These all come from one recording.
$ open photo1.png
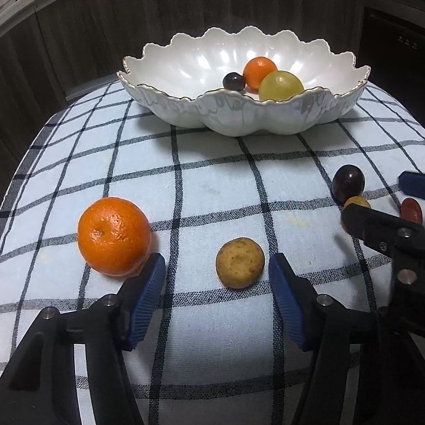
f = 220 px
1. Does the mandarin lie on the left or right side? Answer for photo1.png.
left
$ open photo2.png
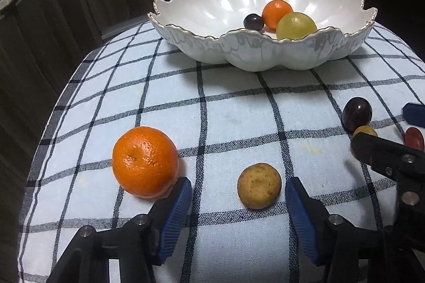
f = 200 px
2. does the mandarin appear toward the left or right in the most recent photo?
left
